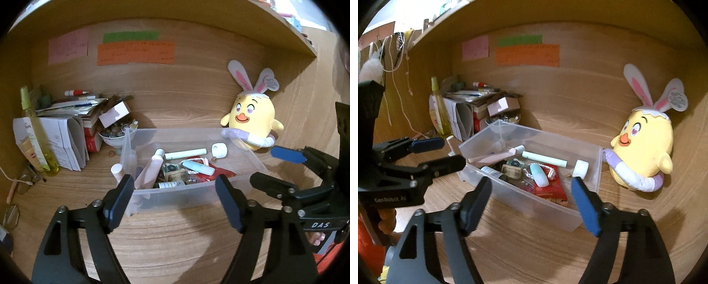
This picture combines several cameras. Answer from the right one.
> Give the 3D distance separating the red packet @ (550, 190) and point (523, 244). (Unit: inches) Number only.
4.1
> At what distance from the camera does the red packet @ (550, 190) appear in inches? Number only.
8.9
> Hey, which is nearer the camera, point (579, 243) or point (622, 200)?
point (579, 243)
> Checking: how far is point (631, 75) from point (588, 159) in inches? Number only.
8.8
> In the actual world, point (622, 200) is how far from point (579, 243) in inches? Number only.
5.4
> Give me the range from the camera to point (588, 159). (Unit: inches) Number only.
10.7
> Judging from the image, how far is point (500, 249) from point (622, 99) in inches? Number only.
16.0
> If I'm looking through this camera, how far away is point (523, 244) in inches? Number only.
6.6
